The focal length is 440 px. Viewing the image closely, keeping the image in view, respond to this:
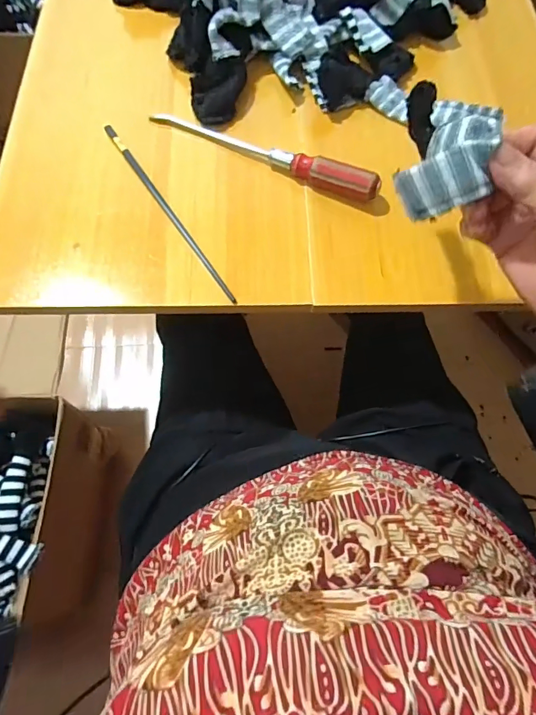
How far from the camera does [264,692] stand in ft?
0.606

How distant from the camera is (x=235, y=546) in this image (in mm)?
282

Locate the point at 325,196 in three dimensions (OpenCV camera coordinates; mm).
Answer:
(55, -155, 426)

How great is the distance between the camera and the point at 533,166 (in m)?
0.260

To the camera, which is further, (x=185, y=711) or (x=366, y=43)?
(x=366, y=43)

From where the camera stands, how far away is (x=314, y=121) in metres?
0.469

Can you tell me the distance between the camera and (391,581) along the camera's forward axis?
24.0cm

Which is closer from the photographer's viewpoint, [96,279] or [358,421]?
[96,279]

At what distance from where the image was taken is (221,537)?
30.0 centimetres

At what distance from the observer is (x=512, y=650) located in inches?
7.97

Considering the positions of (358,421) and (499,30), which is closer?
(358,421)

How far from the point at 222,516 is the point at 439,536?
0.146 m

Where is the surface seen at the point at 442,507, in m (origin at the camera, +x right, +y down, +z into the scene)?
(0.111, 0.096, 0.282)

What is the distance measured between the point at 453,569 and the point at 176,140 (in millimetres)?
439

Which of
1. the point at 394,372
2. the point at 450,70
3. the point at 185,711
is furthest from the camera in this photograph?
the point at 394,372

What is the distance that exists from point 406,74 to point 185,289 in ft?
1.183

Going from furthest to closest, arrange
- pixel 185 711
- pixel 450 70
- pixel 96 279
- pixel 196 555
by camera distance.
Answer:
pixel 450 70
pixel 96 279
pixel 196 555
pixel 185 711

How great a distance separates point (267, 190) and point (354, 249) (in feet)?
0.343

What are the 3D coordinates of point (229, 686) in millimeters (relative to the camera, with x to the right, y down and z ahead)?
(-17, 141, 189)

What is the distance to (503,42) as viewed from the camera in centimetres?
52.2

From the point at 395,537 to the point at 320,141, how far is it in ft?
1.255

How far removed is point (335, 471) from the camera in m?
0.311

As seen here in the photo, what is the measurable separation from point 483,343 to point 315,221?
2.020 ft
